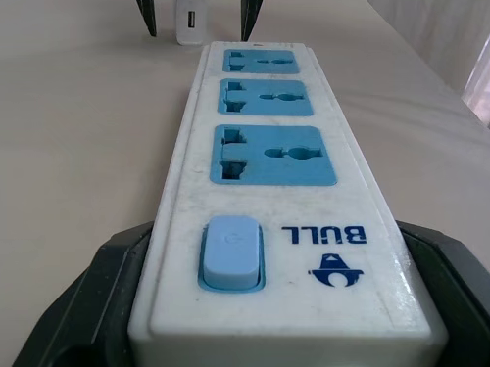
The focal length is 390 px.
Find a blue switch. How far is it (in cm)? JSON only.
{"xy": [230, 265], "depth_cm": 7.1}
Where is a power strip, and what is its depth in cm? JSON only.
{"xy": [283, 302], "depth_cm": 6.9}
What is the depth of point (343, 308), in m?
0.07
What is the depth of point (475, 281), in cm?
6.6
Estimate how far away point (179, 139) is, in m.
0.12
